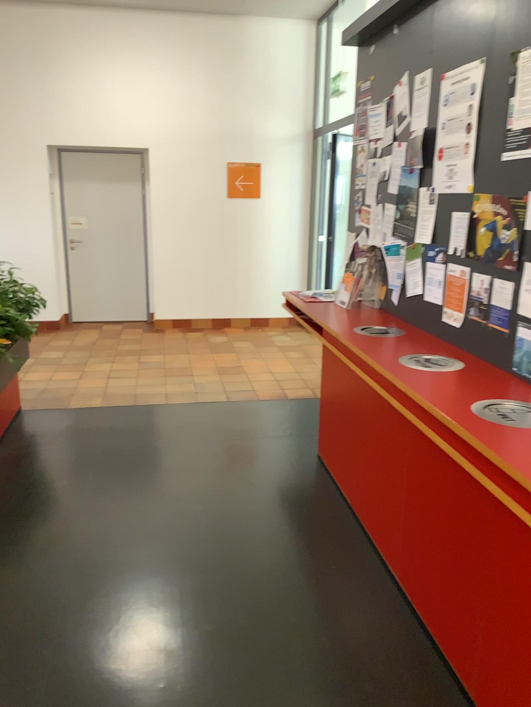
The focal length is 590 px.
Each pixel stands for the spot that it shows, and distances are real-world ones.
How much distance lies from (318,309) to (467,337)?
48.4 inches

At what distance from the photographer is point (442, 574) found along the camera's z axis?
6.68ft

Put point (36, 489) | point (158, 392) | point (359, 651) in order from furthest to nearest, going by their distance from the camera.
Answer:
point (158, 392)
point (36, 489)
point (359, 651)

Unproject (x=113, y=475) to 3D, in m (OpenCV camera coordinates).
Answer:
(-0.88, 0.75, 3.44)

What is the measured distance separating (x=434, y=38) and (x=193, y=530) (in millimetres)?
2757

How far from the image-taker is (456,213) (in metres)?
2.81

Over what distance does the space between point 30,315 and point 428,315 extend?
9.21ft

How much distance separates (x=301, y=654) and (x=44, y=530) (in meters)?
1.43

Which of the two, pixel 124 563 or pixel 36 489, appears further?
pixel 36 489

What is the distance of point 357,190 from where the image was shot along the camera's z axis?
414 centimetres

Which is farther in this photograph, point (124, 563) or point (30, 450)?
point (30, 450)

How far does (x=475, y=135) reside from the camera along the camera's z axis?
2.58 m

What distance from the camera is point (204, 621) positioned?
89.9 inches

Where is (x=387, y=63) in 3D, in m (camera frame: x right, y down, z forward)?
(0.76, -1.75, 3.67)

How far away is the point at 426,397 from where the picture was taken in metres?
2.19

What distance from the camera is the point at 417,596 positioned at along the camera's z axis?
2.26 meters

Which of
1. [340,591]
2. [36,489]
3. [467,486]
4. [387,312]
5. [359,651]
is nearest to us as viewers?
[467,486]

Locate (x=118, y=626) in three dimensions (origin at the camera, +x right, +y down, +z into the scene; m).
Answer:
(-0.55, 1.07, 2.24)

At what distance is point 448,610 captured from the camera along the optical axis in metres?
2.01

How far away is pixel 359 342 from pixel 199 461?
4.37 ft

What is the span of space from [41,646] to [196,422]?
2.21m

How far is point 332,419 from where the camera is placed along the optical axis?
10.7 ft

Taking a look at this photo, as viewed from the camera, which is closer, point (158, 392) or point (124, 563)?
point (124, 563)
